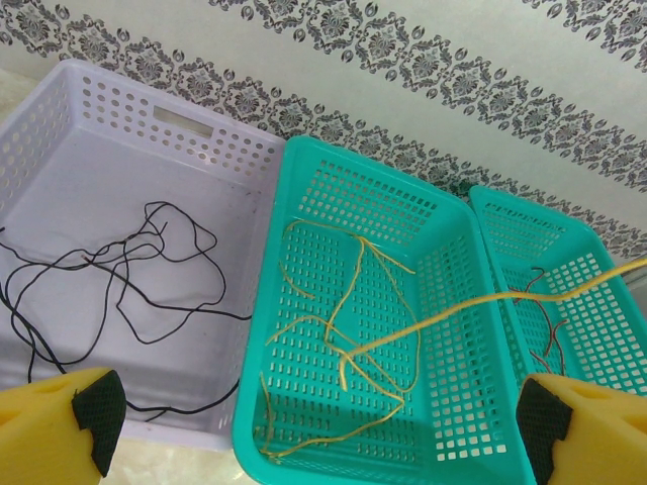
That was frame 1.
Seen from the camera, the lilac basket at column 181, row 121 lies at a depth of 453 mm.
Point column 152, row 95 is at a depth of 428 mm.
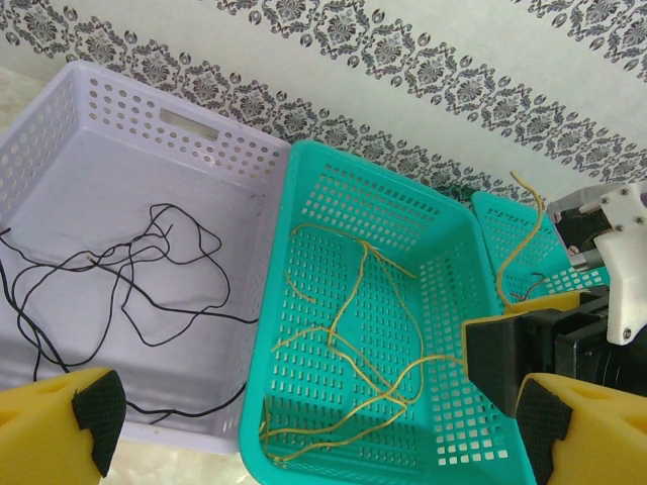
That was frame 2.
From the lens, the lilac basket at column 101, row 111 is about 445 mm away.
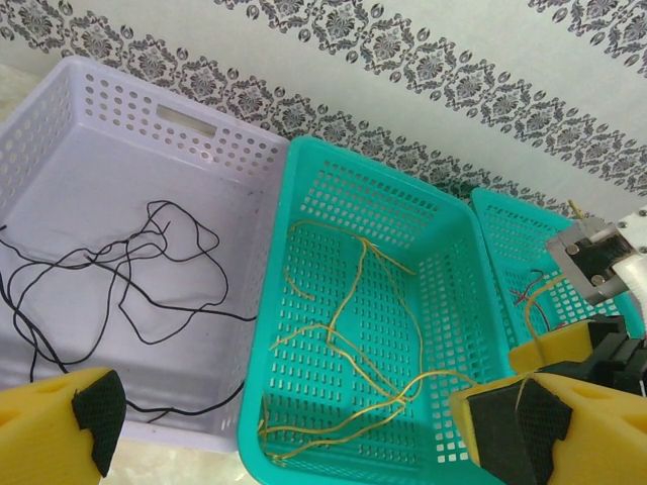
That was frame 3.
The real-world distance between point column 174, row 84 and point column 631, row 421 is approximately 526 mm.
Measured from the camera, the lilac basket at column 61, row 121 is 419 mm away.
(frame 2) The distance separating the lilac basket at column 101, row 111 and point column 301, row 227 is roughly 268 mm.
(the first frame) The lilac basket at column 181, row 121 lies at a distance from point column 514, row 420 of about 460 mm.
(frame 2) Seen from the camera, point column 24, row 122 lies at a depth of 343 mm.
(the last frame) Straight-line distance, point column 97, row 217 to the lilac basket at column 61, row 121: 115 mm.
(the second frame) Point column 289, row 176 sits 411 mm from the camera.
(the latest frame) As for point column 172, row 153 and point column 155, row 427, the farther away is point column 172, row 153.
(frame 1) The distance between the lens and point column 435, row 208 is 515 mm.
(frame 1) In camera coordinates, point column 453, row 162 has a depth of 587 mm.
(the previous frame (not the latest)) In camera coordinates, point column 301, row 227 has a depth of 518 mm.
